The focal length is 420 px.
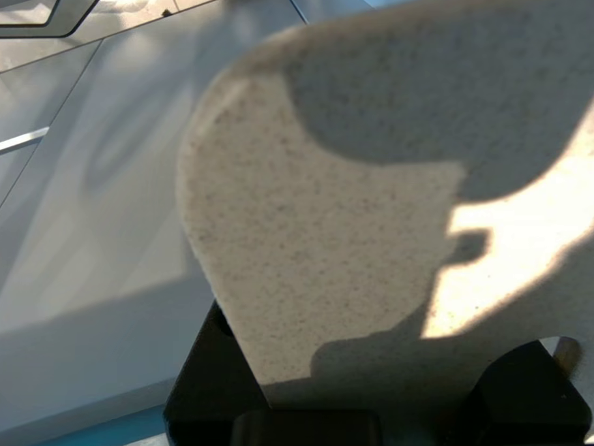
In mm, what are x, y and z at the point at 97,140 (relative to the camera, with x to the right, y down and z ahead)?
(-185, -76, 392)

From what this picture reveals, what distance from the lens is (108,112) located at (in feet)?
1.424

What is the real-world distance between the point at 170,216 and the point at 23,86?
0.486 meters

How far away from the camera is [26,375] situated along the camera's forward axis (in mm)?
207

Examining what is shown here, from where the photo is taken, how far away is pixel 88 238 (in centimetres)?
28.0

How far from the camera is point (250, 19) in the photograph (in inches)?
21.64

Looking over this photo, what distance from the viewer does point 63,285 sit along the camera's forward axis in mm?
251

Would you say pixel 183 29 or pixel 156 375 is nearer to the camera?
pixel 156 375

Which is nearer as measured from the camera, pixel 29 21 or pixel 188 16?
pixel 29 21

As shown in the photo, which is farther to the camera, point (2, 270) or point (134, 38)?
point (134, 38)

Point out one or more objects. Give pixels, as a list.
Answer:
- board (344, 247)

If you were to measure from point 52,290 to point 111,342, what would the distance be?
0.227 ft

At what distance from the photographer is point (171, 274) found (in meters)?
0.233

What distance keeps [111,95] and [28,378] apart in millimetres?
352

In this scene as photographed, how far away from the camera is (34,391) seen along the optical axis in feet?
0.654

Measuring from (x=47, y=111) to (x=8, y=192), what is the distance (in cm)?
17.0

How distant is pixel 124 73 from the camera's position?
0.517 meters

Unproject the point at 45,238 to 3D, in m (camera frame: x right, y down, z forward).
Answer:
(-0.174, 0.011, 0.293)
